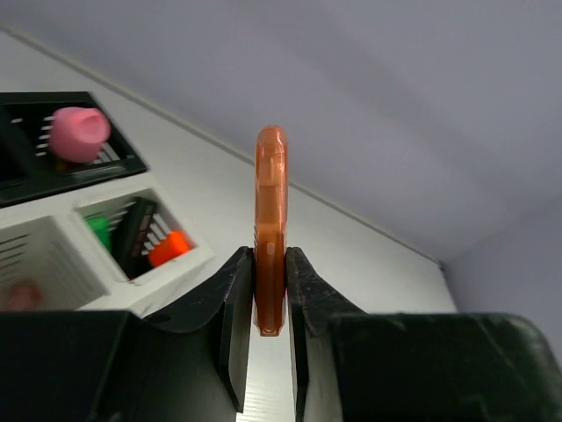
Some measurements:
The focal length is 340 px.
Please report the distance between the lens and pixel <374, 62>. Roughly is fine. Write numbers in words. Sixty centimetres
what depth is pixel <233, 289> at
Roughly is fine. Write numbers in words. Ten centimetres
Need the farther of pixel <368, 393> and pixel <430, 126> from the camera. Pixel <430, 126>
